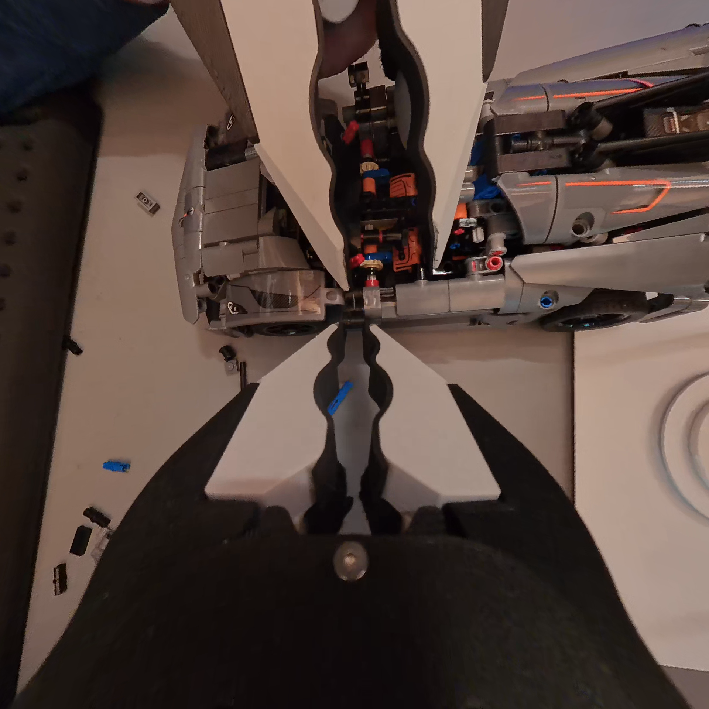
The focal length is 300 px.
I'd like to know the distance between the spot at [140, 117] and the spot at [679, 636]. Use m.
0.459m
I'd like to know the distance between the spot at [364, 294] and the spot at [342, 308]. Use m.
0.013m
I'd like to know the distance between the spot at [358, 173] and the spot at [694, 475]. Use m.
0.238m
Guess how far the spot at [358, 173] is from the lens. Use m.
0.151m
Which sits in front relative to the camera, the spot at [616, 322] or the spot at [140, 117]?
The spot at [616, 322]
What distance separates the spot at [694, 475] from the camera in m?
0.158m
